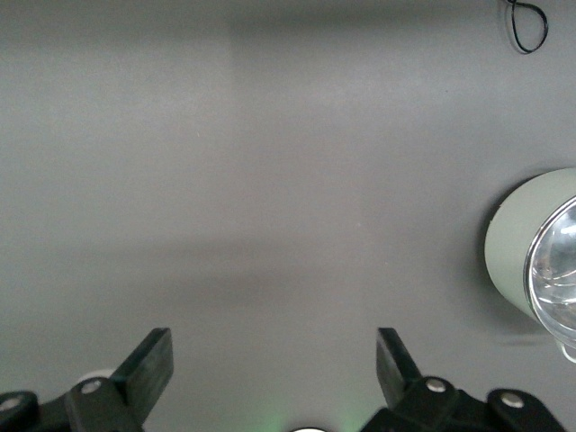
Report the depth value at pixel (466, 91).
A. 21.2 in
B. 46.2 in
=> A.
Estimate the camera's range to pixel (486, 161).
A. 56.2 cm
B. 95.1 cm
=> A.
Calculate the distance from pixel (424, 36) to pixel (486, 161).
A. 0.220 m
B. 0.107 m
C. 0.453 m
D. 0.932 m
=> A.
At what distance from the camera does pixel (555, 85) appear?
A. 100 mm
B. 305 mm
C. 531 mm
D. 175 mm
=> C.
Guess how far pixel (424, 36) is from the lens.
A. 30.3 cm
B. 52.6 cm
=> B.
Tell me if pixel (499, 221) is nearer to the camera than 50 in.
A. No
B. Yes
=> B.
